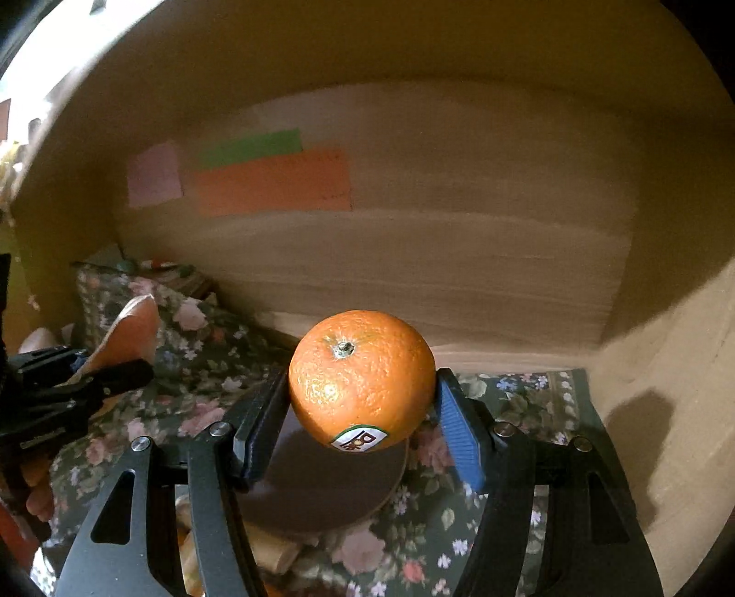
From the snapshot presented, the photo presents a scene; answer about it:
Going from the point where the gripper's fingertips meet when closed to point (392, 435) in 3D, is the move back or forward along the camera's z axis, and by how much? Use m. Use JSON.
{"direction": "back", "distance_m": 0.036}

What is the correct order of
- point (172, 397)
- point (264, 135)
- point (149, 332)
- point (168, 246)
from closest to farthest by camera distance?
point (149, 332) → point (264, 135) → point (172, 397) → point (168, 246)

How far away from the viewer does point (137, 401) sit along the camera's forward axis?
0.933 ft

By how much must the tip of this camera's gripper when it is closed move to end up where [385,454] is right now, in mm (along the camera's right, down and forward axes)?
(23, 101, 104)

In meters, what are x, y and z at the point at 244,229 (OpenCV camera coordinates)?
(-0.138, -0.090, 0.313)

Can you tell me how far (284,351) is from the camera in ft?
1.222

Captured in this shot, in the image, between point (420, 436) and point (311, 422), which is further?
point (420, 436)

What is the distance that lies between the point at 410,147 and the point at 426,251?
4.07 inches

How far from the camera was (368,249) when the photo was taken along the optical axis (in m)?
0.288

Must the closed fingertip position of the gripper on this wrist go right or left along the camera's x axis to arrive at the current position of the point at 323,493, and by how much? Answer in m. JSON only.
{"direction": "left", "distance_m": 0.033}

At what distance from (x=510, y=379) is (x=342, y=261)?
243 mm

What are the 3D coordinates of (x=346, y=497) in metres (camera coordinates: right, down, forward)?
(-0.011, 0.164, 0.201)

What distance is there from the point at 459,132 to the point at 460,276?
143mm

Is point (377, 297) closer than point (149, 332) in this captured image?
No

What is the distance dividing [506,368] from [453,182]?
0.228 metres

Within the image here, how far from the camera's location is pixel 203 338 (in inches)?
12.31

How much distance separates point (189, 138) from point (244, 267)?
0.189 meters

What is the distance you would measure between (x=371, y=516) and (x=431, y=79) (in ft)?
1.248

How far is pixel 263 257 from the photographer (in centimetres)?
32.7

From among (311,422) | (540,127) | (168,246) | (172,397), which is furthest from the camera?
(168,246)

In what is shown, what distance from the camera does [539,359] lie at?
296mm

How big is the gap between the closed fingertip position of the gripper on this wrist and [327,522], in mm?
148

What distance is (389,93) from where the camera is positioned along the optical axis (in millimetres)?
202

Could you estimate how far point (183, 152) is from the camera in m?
0.274

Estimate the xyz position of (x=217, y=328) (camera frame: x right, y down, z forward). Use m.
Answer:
(-0.179, 0.030, 0.327)

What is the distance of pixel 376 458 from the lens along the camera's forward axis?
23.2 centimetres

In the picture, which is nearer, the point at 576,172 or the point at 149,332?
the point at 149,332
